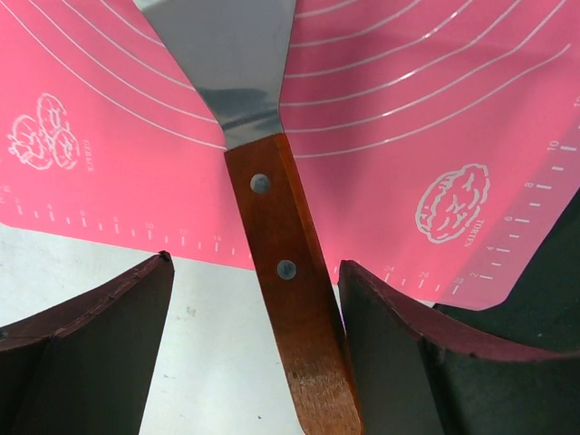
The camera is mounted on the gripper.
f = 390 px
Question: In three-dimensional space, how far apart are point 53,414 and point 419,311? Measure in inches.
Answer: 3.1 inches

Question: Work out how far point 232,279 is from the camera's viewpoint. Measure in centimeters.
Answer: 23.3 centimeters

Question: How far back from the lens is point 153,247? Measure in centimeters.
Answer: 22.3 centimeters

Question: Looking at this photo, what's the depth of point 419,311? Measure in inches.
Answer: 3.7 inches

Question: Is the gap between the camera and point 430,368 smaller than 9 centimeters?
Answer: yes

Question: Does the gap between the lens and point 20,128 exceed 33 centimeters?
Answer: no

